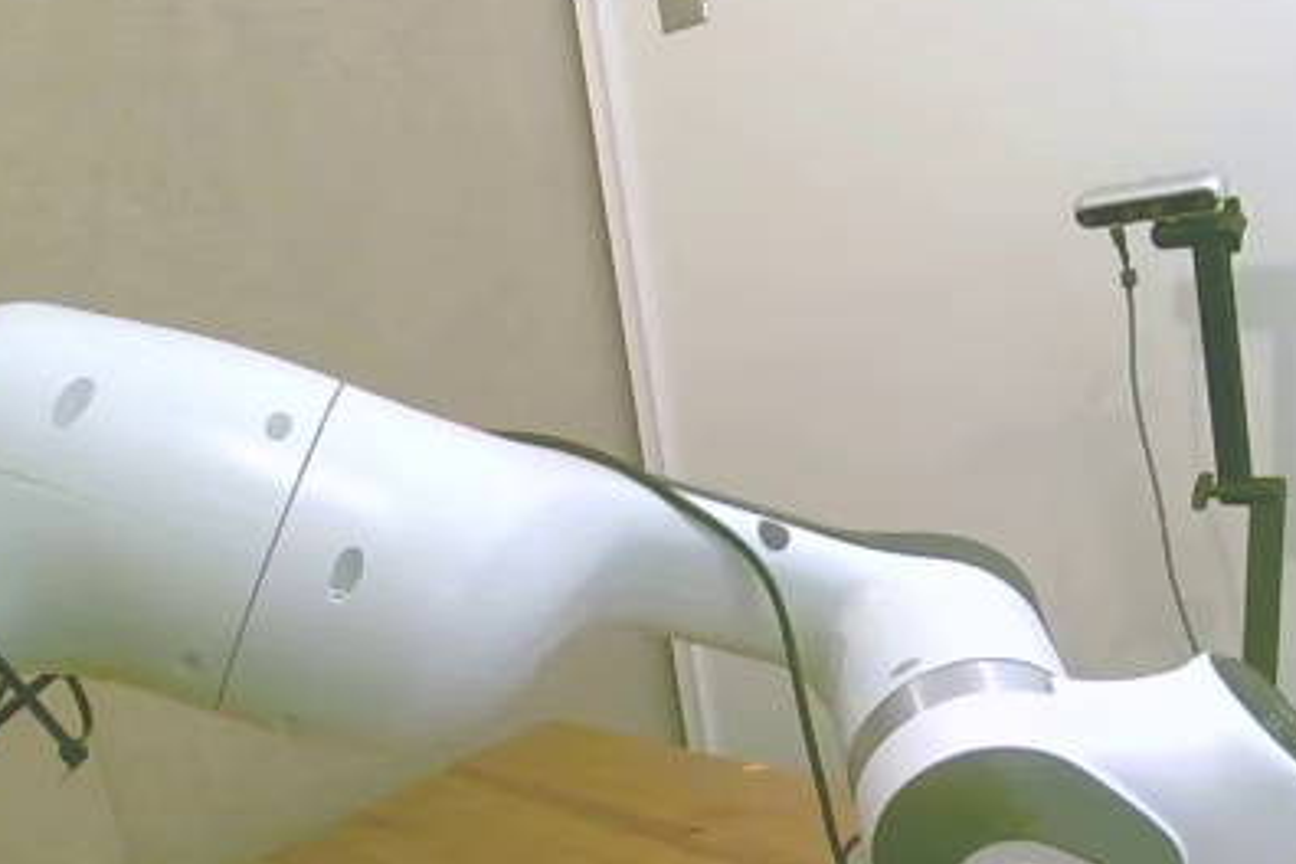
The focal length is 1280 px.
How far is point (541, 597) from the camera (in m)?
0.389
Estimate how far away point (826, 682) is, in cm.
52.1
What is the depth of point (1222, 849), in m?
0.449
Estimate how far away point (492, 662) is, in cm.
37.9
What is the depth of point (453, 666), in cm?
36.7
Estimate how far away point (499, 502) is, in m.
0.378
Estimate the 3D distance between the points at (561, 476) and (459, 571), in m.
0.071
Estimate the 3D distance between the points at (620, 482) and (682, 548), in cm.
3.9
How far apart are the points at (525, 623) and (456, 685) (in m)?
0.028
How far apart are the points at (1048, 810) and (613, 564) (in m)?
0.171
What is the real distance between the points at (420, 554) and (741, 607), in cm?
17.6
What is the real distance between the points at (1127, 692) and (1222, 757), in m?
0.038
